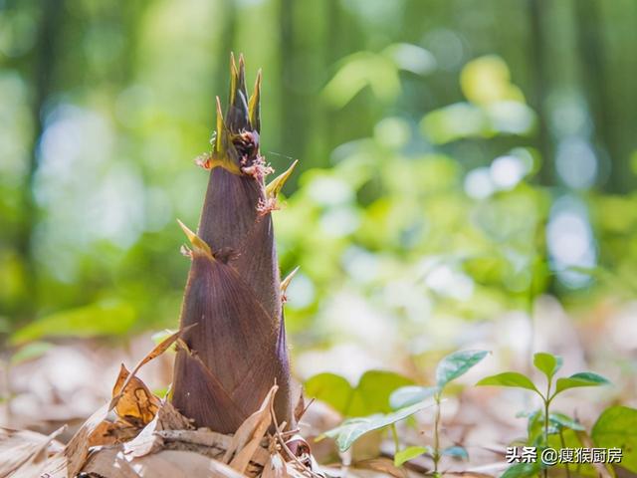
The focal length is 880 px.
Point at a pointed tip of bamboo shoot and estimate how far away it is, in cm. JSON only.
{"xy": [256, 104], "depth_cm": 53.7}
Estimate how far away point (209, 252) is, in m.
0.515
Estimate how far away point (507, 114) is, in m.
1.223
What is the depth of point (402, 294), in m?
1.213
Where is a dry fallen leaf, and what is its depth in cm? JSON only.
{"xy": [250, 434], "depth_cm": 50.8}
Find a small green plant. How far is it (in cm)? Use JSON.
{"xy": [436, 391], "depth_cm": 62.0}
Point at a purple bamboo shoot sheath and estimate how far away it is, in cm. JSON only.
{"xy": [235, 282], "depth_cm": 51.7}
